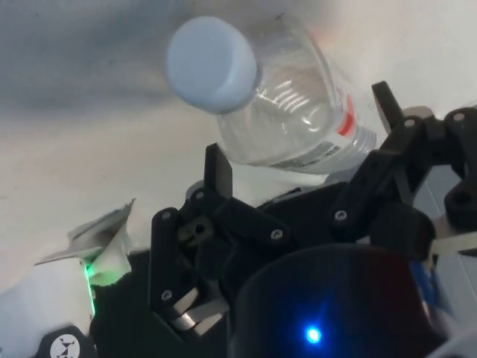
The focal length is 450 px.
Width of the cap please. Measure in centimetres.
3.4 cm.
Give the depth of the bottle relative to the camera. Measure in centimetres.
19.4 cm.
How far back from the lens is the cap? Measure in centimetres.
16.0 cm.
